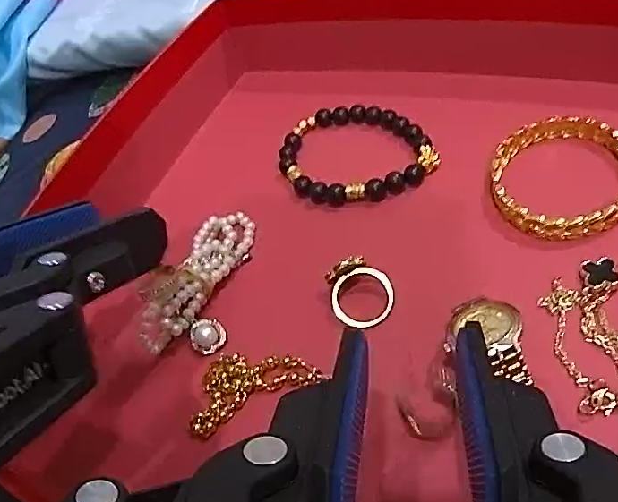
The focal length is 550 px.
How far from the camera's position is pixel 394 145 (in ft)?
0.747

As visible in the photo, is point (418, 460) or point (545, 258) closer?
point (418, 460)

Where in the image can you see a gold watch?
(493, 327)

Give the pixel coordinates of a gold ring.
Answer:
[364,297]

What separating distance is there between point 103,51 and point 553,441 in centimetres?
34.9

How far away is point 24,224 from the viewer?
15.4 centimetres

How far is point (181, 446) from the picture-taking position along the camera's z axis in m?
0.174

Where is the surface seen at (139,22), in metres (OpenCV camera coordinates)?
(-0.111, -0.138, 0.316)

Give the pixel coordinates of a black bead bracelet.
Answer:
[359, 151]

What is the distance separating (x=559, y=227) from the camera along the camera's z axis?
0.567 feet

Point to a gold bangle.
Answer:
(564, 174)

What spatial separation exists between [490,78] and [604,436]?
16.9 cm

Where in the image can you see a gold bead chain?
(251, 384)

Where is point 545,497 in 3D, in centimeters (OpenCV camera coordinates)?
(3.3, 3.8, 7.1)

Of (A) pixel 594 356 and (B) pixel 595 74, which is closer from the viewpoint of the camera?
(A) pixel 594 356

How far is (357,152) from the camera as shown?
231 millimetres

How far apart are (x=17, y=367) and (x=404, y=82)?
218 mm

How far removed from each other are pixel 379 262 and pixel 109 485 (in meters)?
0.137

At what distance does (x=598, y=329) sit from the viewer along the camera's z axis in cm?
15.2

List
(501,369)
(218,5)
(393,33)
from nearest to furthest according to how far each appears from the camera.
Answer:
(501,369) < (393,33) < (218,5)

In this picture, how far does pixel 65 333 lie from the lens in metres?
0.092

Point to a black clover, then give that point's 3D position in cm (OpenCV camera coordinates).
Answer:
(599, 335), at (8.7, 2.7, 15.1)

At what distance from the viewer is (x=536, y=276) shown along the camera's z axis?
0.171 m
